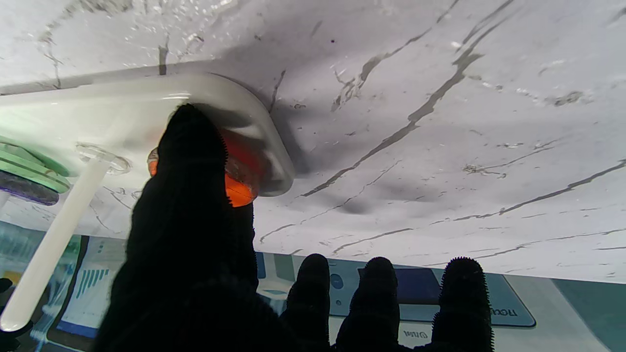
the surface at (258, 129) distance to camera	10.5 cm
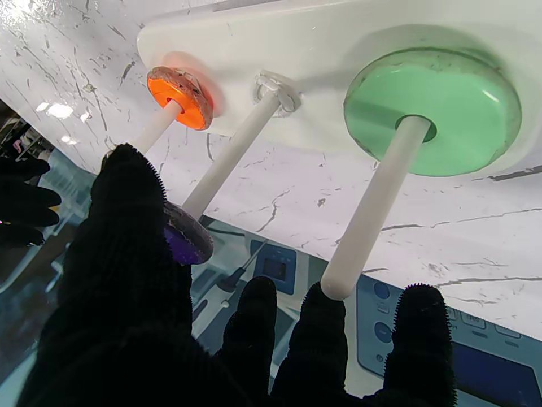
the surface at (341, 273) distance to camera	10.1 cm
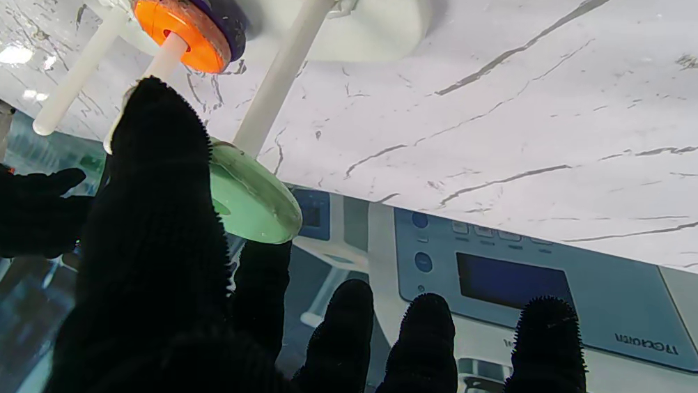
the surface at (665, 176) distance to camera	19.8 cm
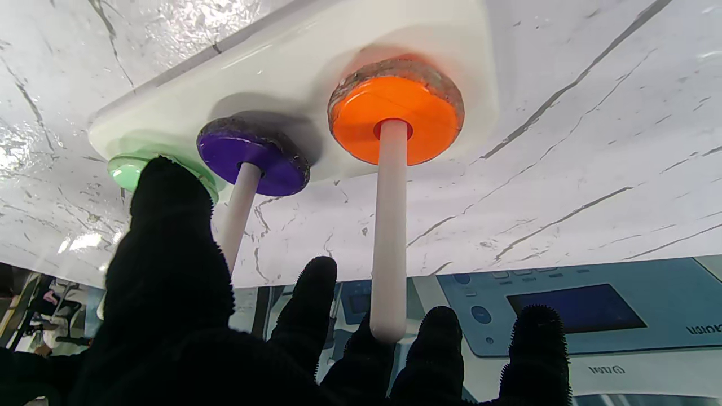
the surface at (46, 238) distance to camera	39.6 cm
